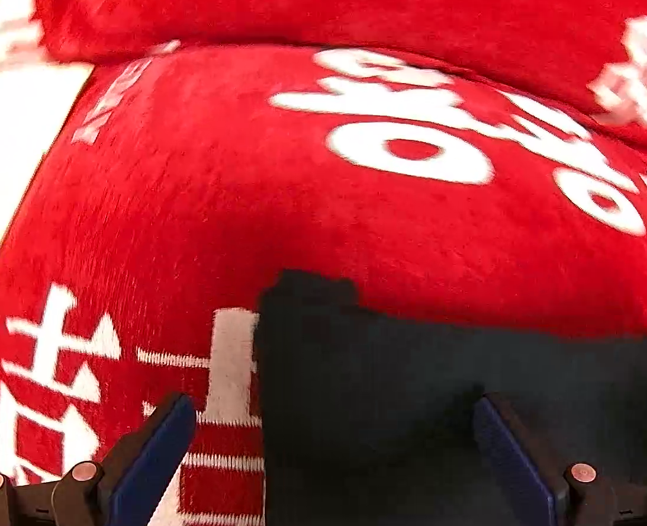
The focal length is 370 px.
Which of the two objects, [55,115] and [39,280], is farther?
[55,115]

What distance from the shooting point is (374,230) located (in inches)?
8.54

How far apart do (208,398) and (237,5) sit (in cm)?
32.6

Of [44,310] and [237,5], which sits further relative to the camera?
[237,5]

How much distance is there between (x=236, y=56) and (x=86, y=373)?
31.0cm

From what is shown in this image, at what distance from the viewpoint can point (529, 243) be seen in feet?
0.75

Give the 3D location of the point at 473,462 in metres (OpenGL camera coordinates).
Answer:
(0.056, -0.074, -0.114)

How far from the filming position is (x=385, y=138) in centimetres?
26.2

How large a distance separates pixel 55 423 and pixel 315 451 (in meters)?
0.15

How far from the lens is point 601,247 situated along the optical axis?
0.24 meters

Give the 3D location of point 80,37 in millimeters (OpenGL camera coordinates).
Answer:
(-264, 252, -275)

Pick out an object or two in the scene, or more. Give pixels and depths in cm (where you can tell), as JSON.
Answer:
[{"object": "red sofa seat", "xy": [272, 220], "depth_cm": 21.4}, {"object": "black pants", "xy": [390, 511]}]

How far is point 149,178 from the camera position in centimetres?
22.4

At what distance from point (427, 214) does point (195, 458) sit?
19.5cm

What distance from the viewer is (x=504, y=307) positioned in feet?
0.66

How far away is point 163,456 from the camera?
0.09m

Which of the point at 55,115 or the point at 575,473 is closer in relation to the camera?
the point at 575,473

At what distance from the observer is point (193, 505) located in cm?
13.5
